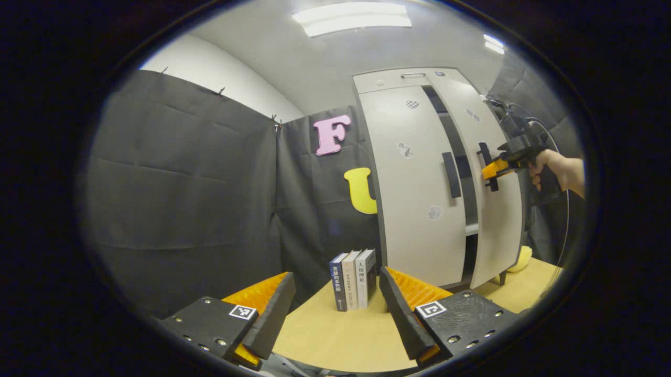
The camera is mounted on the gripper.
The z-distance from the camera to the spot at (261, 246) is 90.9 centimetres.
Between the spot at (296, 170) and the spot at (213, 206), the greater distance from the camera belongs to the spot at (296, 170).
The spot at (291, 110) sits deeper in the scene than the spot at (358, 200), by 123.5 centimetres.
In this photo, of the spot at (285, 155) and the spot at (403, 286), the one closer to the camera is the spot at (403, 286).
